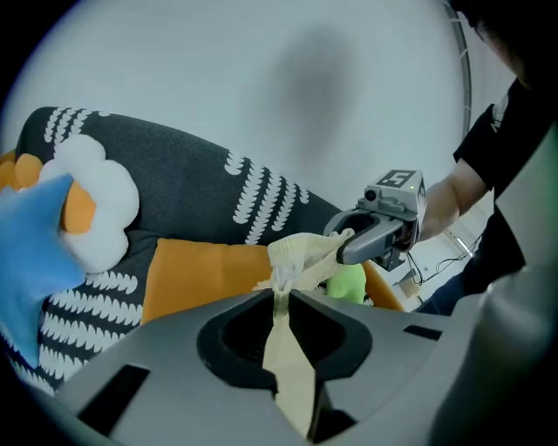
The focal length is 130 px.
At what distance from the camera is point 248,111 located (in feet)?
0.932

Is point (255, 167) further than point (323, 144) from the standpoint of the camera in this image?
No

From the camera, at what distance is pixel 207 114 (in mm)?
255

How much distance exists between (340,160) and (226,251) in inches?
20.78

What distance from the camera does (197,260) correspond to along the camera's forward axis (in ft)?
0.810

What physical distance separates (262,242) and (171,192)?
316mm

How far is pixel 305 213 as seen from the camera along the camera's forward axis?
49.8 centimetres

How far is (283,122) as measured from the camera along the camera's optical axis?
33.2cm

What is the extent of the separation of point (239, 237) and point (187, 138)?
31.2 centimetres

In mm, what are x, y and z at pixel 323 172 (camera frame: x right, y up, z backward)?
(173, 203, -493)

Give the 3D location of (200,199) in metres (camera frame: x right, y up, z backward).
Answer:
(-0.205, 0.064, -0.307)

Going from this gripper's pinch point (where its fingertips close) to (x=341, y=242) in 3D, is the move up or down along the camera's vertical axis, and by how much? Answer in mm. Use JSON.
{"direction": "up", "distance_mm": 31}

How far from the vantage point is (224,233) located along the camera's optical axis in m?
0.379

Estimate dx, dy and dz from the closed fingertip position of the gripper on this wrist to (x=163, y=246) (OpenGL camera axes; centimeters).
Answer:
(-27.0, 0.1, -12.9)

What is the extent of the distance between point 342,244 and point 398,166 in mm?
905

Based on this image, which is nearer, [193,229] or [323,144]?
[193,229]

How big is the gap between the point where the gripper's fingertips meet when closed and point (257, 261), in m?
0.207

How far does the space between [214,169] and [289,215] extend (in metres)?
0.274

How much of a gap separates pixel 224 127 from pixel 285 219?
337mm

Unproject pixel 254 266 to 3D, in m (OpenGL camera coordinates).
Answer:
(-0.058, -0.098, -0.291)

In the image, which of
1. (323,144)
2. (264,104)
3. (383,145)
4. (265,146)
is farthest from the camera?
(383,145)

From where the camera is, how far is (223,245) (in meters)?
0.320

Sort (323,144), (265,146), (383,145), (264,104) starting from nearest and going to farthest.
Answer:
(264,104) → (265,146) → (323,144) → (383,145)

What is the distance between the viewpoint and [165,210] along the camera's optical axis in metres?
0.275

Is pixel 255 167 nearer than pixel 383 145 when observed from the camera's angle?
Yes

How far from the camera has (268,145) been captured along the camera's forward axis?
365 mm

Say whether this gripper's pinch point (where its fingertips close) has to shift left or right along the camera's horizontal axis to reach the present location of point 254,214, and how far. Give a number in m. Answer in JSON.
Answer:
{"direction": "left", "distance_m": 0.085}
